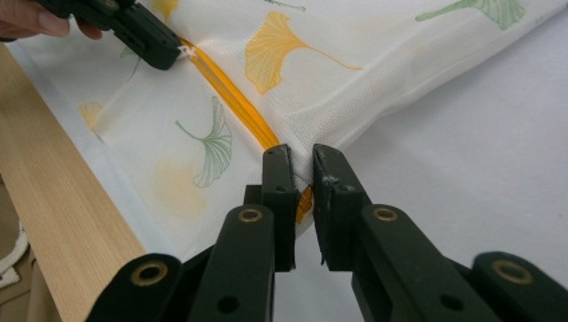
Which is at less depth: the spot at pixel (310,243) or the spot at pixel (178,65)?
Answer: The spot at pixel (310,243).
How far is the spot at pixel (150,20) away from the spot at pixel (449,102)?
Answer: ~201mm.
Hey, which is nearer the camera, the spot at pixel (102,256) or the spot at pixel (520,220)?
Answer: The spot at pixel (520,220).
Is the spot at pixel (181,62) more than 540mm from where the picture was taken? Reply YES or NO.
Answer: NO.
How far from the camera would you say the spot at pixel (150,20) is?
Answer: ~201mm.
Find the depth of the spot at pixel (449,102).
Answer: ~166mm.
Calculate the distance from the spot at pixel (310,243) to the spot at pixel (181,62).
Answer: ~162mm.
